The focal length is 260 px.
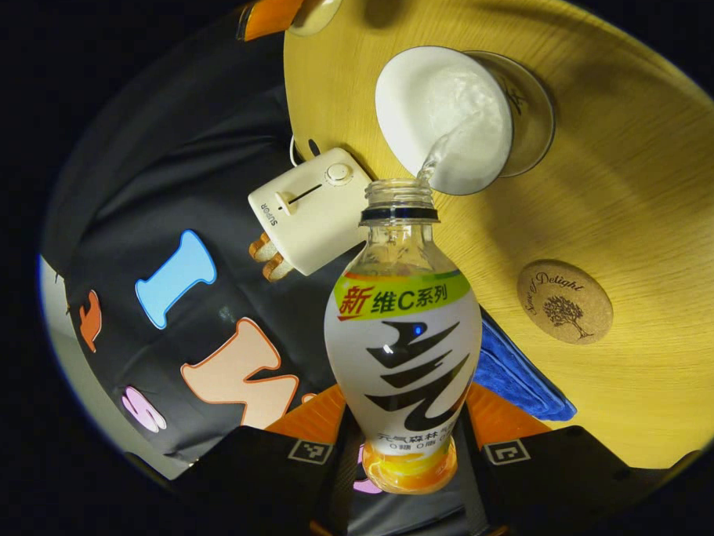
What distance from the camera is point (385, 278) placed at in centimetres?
8.2

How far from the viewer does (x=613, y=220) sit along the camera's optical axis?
8.1 cm

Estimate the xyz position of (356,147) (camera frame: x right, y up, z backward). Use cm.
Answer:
(-1.0, 20.1, -33.2)

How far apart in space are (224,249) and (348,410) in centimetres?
59.8

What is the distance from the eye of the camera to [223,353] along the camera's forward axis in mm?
554

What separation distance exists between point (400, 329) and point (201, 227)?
2.167 ft

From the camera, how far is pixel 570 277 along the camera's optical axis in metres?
0.14

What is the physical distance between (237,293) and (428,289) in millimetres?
615

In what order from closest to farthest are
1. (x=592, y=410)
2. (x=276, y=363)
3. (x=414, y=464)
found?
(x=414, y=464) → (x=592, y=410) → (x=276, y=363)

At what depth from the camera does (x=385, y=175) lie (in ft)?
1.03

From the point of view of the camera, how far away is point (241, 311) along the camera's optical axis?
590mm

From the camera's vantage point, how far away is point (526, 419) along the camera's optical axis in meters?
0.07

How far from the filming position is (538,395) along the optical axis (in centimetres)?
25.1

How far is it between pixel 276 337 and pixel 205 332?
20.6 centimetres

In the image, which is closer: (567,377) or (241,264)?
(567,377)

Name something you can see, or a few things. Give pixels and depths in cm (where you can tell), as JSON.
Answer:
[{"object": "blue cloth", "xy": [516, 374], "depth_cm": 28.2}, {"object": "cup", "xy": [445, 119]}, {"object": "desk", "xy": [652, 186]}, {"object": "bottle", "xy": [402, 335], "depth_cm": 7.2}]

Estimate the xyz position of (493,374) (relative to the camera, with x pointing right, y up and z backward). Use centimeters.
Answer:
(21.2, -19.8, -32.6)

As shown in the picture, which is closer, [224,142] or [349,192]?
[349,192]
